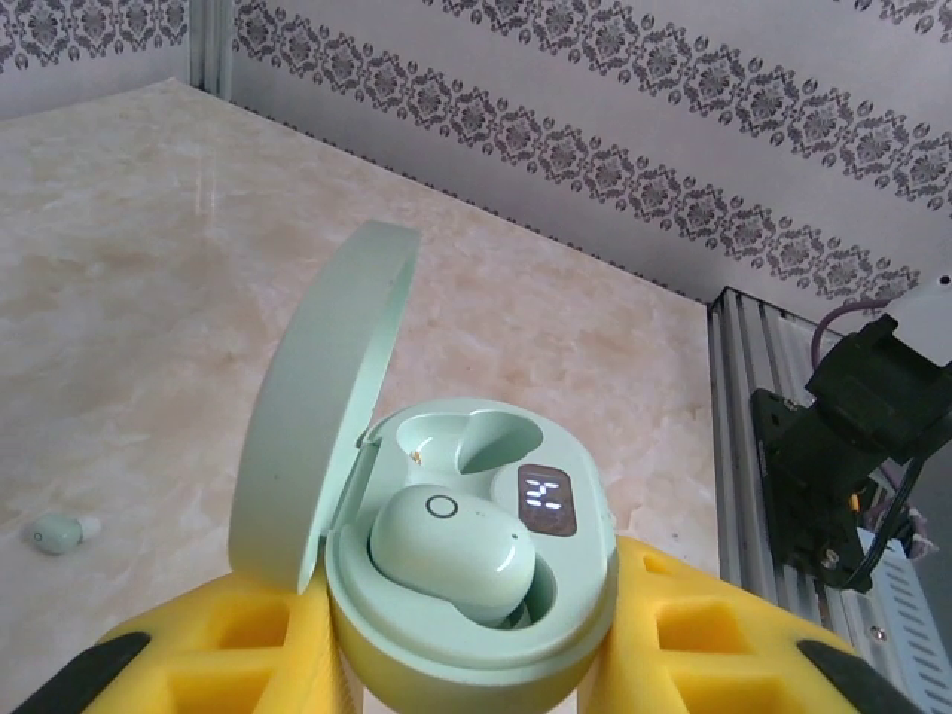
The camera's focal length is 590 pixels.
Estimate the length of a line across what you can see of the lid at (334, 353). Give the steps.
Actual span ~ 5.2 cm
Opposite edges: (251, 575), (383, 224)
Span in the image = sqrt((383 - 251)**2 + (575 - 224)**2) = 375 px
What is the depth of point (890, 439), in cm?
38.3
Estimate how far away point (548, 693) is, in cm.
6.8
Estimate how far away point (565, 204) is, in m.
0.735
